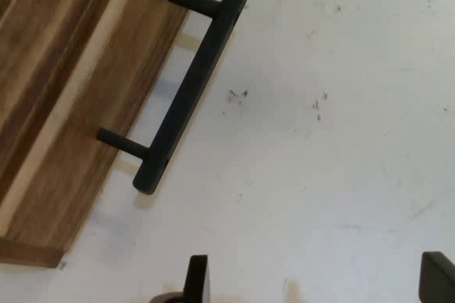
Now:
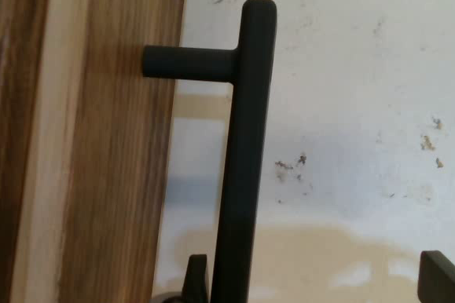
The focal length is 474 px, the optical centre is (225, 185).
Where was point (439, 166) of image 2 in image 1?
[319, 119]
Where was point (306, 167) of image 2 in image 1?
[248, 99]
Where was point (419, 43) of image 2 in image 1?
[330, 50]
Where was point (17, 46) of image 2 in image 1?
out of view
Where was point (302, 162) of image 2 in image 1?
[244, 94]
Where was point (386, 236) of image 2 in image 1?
[277, 149]
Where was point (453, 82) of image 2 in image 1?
[341, 76]
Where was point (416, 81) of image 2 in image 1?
[322, 70]
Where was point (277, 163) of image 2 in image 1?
[229, 91]
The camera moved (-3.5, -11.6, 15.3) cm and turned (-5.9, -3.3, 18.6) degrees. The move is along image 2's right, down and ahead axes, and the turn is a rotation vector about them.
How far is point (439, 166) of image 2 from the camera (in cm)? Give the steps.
In image 1: (319, 119)
Lens distortion: small
With the camera's turn undone = (319, 119) rotated by (5.9, 3.3, -18.6) degrees = (315, 36)
Disparity in y = 36 − 166 = -130 px
Pixels from centre = 36 − 185 = -149 px
Depth = (focal length × move down − pixels from centre × move ahead) / disparity = (474 × (-11.6) − (-149) × 15.3) / (-130) = (-5498.4 − (-2279.7)) / (-130) = -3218.7 / (-130) = 24.8 cm
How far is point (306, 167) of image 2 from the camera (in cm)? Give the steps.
In image 1: (248, 99)
Lens distortion: small
With the camera's turn undone = (248, 99) rotated by (5.9, 3.3, -18.6) degrees = (238, 41)
Disparity in y = 41 − 167 = -126 px
Pixels from centre = 41 − 185 = -144 px
Depth = (focal length × move down − pixels from centre × move ahead) / disparity = (474 × (-11.6) − (-144) × 15.3) / (-126) = (-5498.4 − (-2203.2)) / (-126) = -3295.2 / (-126) = 26.2 cm
